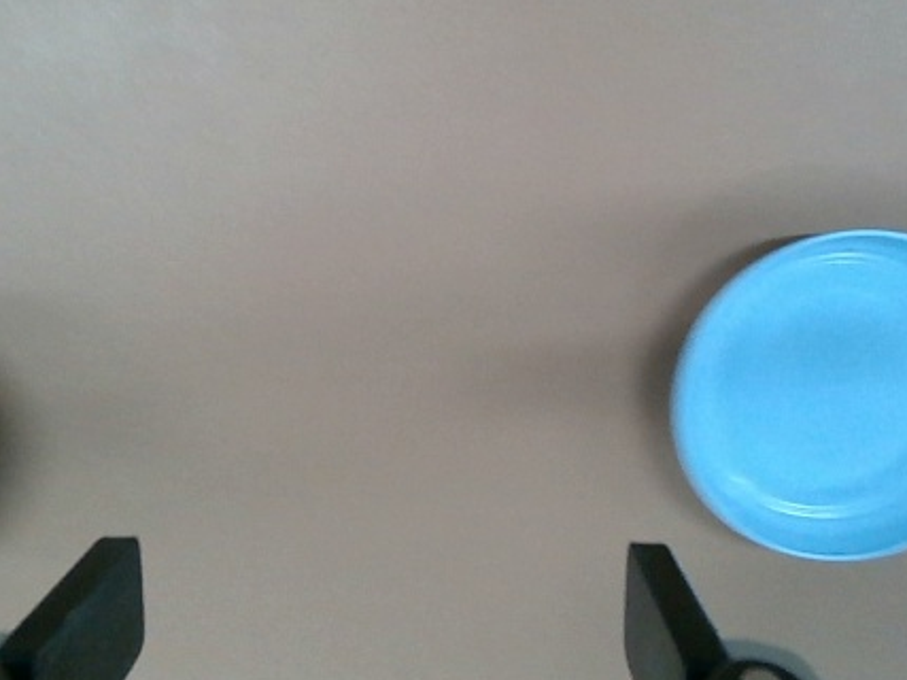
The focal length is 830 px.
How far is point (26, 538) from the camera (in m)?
0.525
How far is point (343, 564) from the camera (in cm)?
52.2
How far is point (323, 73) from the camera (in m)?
0.464
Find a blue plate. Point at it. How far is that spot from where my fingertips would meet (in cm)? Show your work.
Where the fingertips would meet: at (390, 557), depth ≈ 16.4 cm
Blue plate: at (852, 402), depth ≈ 48.7 cm
Ahead = object depth - fingertip depth = 48.7 - 16.4 = 32.3 cm
Right of the fingertips ≈ 25.4 cm
Down from the fingertips ≈ 2.6 cm
Straight-line distance = sqrt(ahead^2 + right^2 + down^2) = sqrt(32.3^2 + 25.4^2 + 2.6^2) = 41.2 cm
